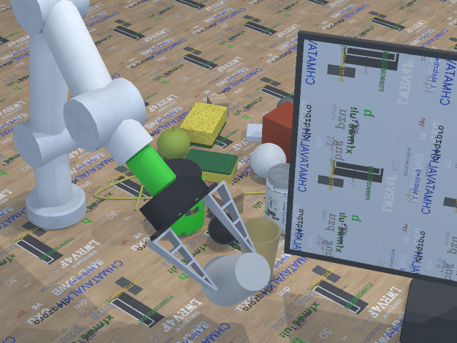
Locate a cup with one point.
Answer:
(236, 277)

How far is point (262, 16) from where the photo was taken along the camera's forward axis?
227.7 centimetres

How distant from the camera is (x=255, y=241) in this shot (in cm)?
146.5

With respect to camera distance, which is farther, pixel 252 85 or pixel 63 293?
pixel 252 85

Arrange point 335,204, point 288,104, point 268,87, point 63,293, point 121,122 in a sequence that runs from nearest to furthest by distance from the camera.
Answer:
point 121,122 → point 335,204 → point 63,293 → point 288,104 → point 268,87

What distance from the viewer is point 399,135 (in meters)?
1.24

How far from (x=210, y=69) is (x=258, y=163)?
0.45m

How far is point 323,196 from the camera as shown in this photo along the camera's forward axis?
4.357ft

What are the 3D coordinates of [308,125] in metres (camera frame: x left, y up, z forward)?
(-0.113, 0.065, 1.267)

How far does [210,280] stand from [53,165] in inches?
15.77

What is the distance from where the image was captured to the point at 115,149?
49.16 inches

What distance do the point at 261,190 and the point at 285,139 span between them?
0.11 meters

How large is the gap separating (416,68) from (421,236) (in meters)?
0.27

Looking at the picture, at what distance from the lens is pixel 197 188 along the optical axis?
126.5 cm

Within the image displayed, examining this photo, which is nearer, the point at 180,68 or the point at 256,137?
the point at 256,137

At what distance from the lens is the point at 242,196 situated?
158.9cm

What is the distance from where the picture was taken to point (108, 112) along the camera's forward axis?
1.23 meters

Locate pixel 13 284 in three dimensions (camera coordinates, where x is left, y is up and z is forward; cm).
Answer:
(34.4, -18.0, 145.0)
